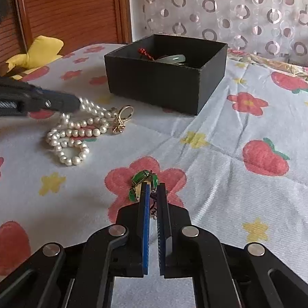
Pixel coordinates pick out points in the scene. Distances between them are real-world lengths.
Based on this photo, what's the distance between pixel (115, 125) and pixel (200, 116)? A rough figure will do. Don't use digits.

Four inches.

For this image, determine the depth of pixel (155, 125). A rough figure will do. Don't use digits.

Nine inches.

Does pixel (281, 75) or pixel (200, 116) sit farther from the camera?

Pixel (281, 75).

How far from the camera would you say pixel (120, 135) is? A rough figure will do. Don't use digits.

Eight inches.

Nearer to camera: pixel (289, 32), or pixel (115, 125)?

Pixel (115, 125).

